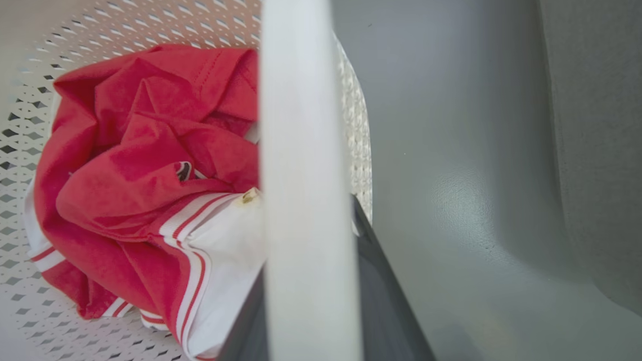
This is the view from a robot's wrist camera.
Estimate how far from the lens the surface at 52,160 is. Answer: about 15.0 cm
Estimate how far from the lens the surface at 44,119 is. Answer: about 18.7 cm
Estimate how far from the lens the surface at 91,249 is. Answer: about 14.7 cm
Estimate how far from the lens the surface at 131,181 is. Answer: about 13.0 cm
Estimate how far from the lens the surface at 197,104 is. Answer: about 15.4 cm
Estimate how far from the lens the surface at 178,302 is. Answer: about 13.7 cm
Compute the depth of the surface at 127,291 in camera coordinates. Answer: about 14.8 cm
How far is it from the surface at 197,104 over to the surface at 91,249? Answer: about 10.2 cm
